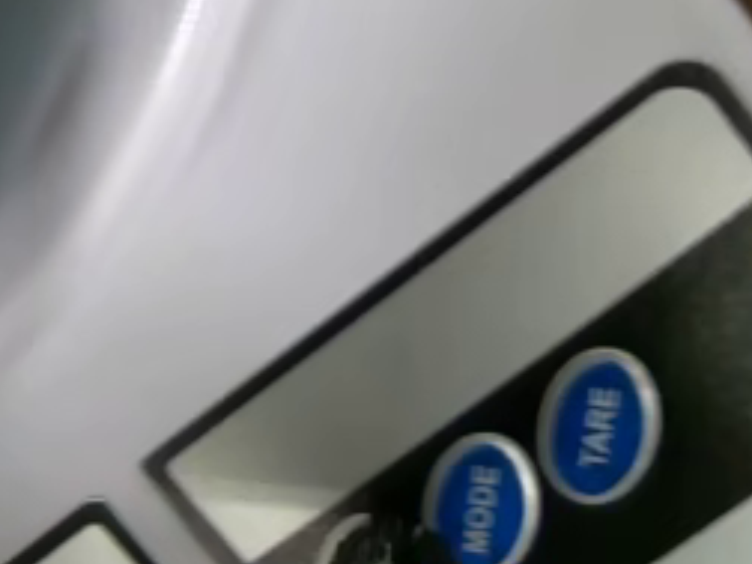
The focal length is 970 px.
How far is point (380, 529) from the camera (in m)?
0.10
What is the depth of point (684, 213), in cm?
9.1
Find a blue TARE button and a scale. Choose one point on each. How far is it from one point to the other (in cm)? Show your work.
Blue TARE button: at (604, 398), depth ≈ 9.4 cm
Scale: at (458, 180), depth ≈ 9.3 cm
Difference across the image ≈ 2.5 cm
Depth difference = 9.4 - 9.3 = 0.1 cm
Total distance = √(difference across the image² + depth difference²) = √(2.5² + 0.1²) = 2.5 cm
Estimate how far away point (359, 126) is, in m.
0.09
